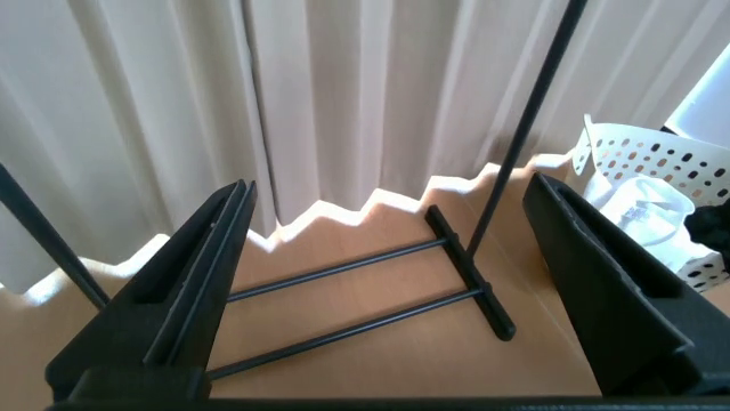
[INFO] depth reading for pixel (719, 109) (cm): 120.3
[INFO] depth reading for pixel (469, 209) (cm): 114.1
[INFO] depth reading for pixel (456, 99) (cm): 97.6
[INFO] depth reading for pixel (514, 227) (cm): 109.7
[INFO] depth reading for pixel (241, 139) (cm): 76.1
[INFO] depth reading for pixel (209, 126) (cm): 75.3
